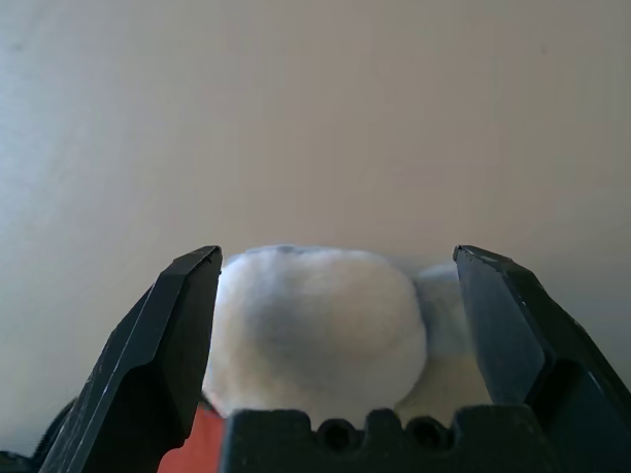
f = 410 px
which nearer the surface at (518, 250) vs the ball located at (311, 318): The ball located at (311, 318).
which nearer the surface at (199, 365) vs the surface at (300, 377): The surface at (199, 365).
which nearer the surface at (628, 187) vs the surface at (545, 369): The surface at (545, 369).
which nearer the surface at (240, 310) vs the surface at (60, 453): The surface at (60, 453).
